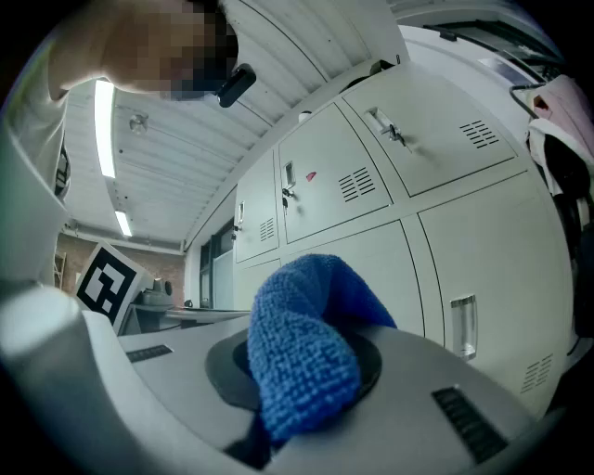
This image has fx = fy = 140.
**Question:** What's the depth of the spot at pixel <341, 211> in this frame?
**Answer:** 0.285 meters.

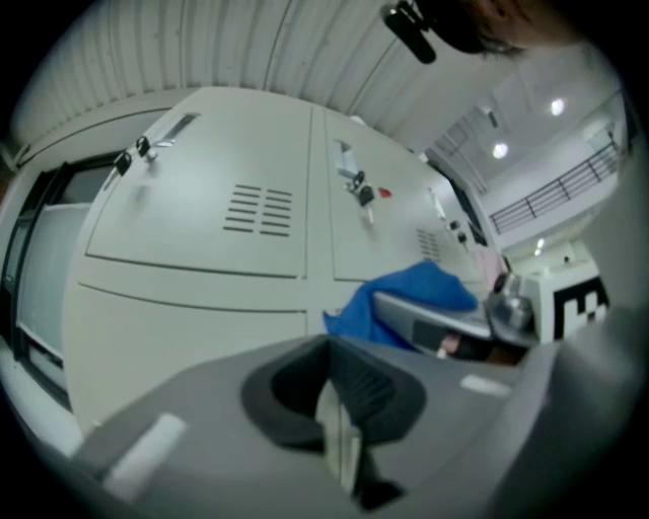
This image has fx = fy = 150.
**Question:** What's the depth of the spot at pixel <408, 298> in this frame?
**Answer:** 0.118 meters.

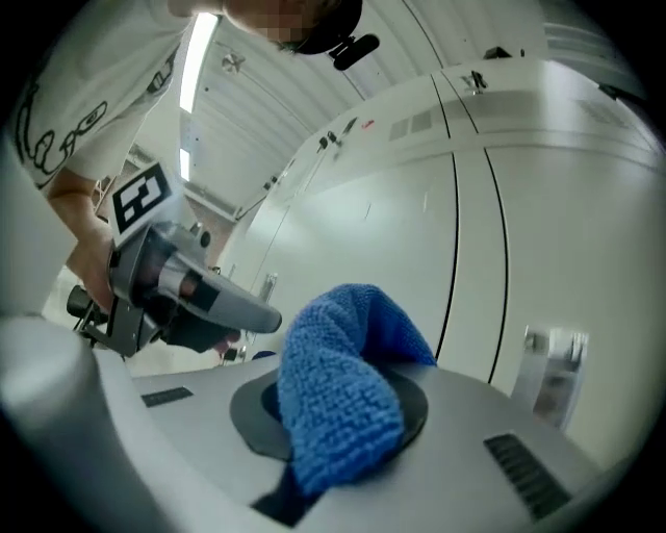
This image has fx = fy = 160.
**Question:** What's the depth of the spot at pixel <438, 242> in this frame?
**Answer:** 0.099 meters.

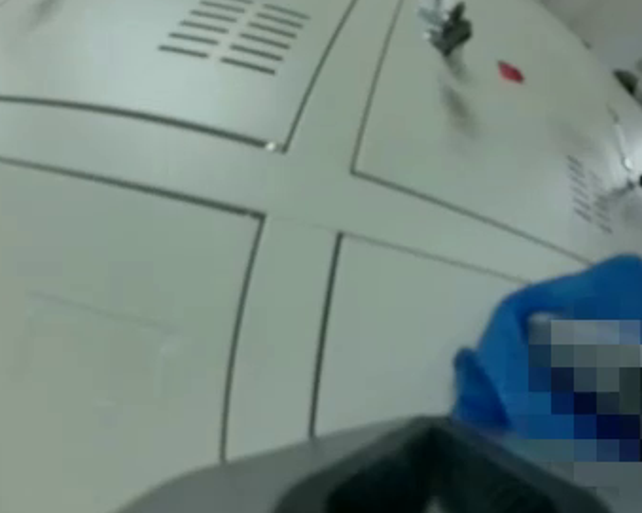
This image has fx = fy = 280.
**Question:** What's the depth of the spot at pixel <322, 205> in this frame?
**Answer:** 0.126 meters.

